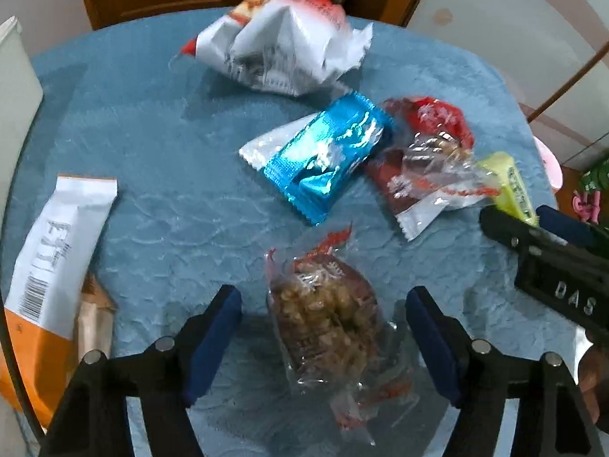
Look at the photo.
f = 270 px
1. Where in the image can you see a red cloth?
No red cloth in view, so I can't say.
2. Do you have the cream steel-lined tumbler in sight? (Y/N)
N
